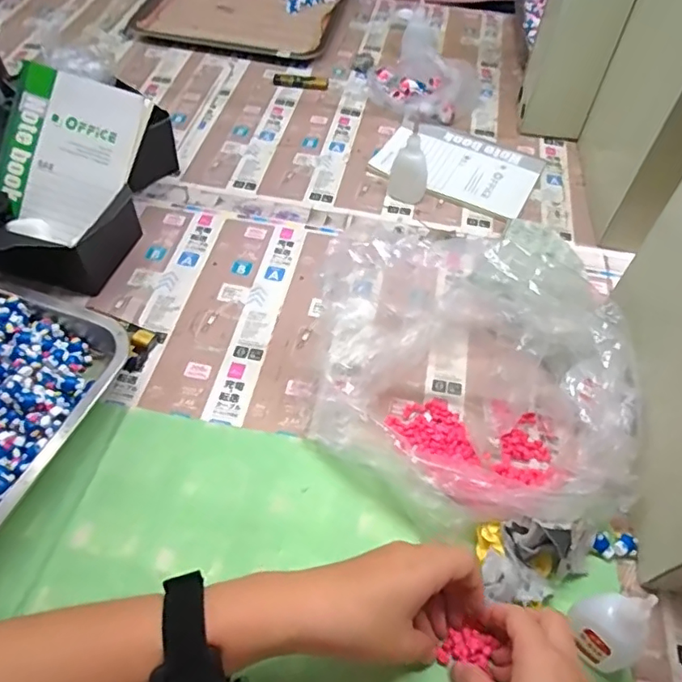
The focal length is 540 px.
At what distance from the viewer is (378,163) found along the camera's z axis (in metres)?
0.697

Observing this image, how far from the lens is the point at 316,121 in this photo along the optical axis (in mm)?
762

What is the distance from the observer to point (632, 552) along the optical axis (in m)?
0.412

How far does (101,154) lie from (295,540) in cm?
43.0

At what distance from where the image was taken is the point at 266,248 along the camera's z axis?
0.612 m

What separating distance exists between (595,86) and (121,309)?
634 mm

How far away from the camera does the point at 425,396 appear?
49.6 centimetres

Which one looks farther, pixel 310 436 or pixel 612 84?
pixel 612 84

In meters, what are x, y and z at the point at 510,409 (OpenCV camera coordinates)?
(0.149, 0.060, 0.470)

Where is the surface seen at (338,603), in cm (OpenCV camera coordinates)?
(-0.1, 15.0, 31.1)

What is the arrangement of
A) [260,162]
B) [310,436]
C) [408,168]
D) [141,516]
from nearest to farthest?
[141,516], [310,436], [408,168], [260,162]

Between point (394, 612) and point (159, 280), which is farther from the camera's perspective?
point (159, 280)

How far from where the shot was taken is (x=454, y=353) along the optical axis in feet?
1.729

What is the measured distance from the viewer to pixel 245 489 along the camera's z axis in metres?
0.441

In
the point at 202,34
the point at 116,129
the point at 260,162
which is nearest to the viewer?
the point at 116,129

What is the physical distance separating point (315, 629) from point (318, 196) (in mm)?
496

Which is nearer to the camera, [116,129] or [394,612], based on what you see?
[394,612]

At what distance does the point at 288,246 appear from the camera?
0.613m

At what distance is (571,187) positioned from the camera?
0.690 m

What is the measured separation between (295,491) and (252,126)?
52.7 centimetres

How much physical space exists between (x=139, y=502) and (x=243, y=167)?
44.3 centimetres

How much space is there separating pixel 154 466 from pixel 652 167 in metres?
0.546

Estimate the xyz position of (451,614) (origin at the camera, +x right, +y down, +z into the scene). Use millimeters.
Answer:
(78, 193, 380)
